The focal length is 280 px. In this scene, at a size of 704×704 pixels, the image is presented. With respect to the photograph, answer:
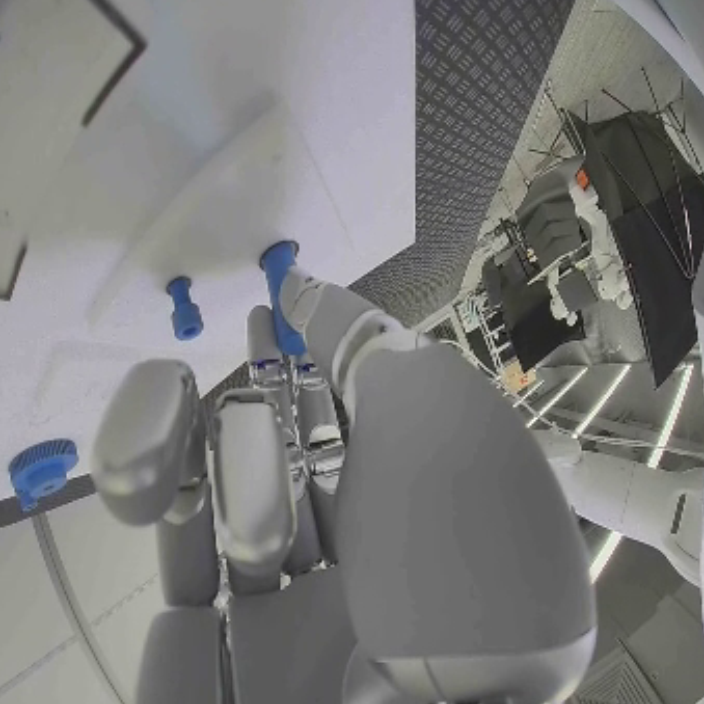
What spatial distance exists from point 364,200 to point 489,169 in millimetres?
104

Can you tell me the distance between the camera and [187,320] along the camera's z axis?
99 mm

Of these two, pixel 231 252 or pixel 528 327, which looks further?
pixel 528 327

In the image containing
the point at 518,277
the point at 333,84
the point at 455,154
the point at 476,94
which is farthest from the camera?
the point at 518,277

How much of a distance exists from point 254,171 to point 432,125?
8.8cm

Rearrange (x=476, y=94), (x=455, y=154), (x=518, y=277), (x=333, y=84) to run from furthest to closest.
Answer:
(x=518, y=277)
(x=455, y=154)
(x=476, y=94)
(x=333, y=84)

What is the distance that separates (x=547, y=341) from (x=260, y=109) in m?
2.84

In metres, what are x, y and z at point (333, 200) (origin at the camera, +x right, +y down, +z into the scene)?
(-0.010, -0.060, 0.133)

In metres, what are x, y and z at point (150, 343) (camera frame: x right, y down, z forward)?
(-0.109, -0.006, 0.131)

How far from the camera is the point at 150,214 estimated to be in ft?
0.25

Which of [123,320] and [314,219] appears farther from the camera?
[314,219]

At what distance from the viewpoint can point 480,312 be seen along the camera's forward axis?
297.7 cm

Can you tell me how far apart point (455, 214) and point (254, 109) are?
0.19 metres

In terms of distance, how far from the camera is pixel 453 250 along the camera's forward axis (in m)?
0.30

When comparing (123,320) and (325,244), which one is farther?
(325,244)

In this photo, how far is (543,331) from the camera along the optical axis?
7.328 ft

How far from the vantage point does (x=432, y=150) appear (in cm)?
13.8

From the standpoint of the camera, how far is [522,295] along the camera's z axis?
222.0 cm

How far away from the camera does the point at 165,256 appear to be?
0.10 m

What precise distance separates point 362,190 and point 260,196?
2.19 inches

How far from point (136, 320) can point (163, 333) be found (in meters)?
0.02

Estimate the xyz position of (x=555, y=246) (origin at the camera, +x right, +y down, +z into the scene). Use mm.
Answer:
(1084, -495, 1245)

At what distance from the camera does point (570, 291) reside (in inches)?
65.90
